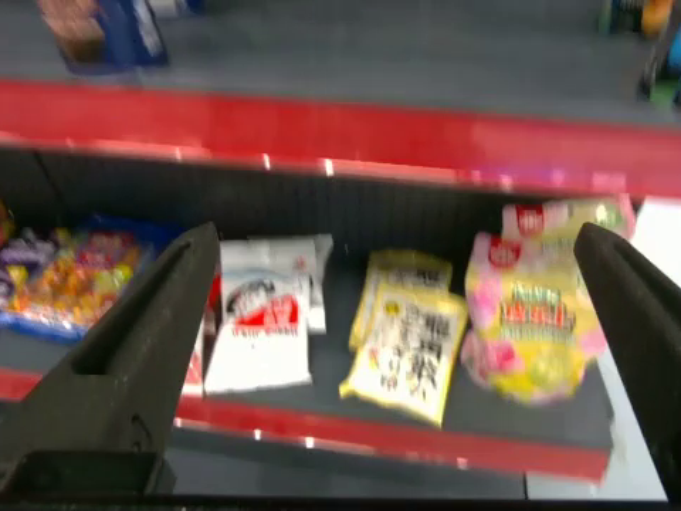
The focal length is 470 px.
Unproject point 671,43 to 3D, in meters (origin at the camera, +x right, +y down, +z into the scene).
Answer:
(0.186, -0.119, 0.254)

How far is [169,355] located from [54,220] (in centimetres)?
90.3

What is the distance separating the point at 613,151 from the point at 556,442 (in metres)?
0.424

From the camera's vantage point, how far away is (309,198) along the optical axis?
0.719 metres

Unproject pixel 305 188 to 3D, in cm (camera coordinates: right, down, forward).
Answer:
(-5.1, -10.1, 70.9)

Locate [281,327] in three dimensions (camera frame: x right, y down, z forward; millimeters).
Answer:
(-78, 98, 635)

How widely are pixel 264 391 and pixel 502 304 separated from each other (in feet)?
1.039

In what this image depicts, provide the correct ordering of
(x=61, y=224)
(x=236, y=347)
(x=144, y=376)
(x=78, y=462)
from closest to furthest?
(x=78, y=462)
(x=144, y=376)
(x=236, y=347)
(x=61, y=224)

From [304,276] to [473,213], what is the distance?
0.875 feet

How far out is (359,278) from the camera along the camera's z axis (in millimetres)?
747

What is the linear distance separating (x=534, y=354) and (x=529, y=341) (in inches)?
0.75

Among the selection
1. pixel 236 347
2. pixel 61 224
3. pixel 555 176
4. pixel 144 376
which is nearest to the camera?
pixel 144 376

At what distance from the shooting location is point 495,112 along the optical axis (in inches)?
10.50

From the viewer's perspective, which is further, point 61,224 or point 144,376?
point 61,224

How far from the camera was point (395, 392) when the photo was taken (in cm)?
57.8

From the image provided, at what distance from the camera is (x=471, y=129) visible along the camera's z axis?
0.883 feet

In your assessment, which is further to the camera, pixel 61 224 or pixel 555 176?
pixel 61 224

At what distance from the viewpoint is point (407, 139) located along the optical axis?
0.277 meters

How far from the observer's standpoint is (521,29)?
378 mm

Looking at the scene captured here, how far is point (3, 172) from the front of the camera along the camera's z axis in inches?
31.61

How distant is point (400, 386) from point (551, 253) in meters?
0.242

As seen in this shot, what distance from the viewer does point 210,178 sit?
2.391 feet

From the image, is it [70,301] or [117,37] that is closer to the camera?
[117,37]
